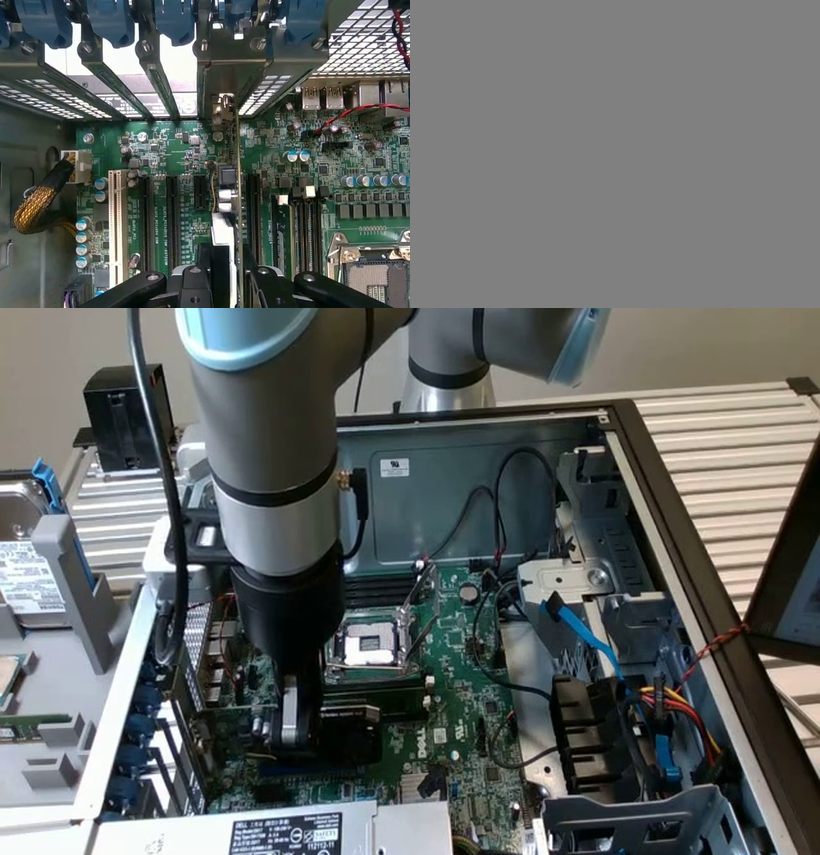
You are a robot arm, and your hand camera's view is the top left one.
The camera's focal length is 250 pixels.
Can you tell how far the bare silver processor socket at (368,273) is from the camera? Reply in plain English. 19.4 cm.
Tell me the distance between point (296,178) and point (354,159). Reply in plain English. That's roughly 5.0 cm.
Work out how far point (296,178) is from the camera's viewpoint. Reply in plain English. Looks like 19.7 cm.
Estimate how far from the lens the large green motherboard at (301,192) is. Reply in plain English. Looks like 18.5 cm.
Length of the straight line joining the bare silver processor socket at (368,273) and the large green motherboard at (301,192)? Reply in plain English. The distance is about 8.6 cm.
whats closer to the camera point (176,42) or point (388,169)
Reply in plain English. Point (176,42) is closer.
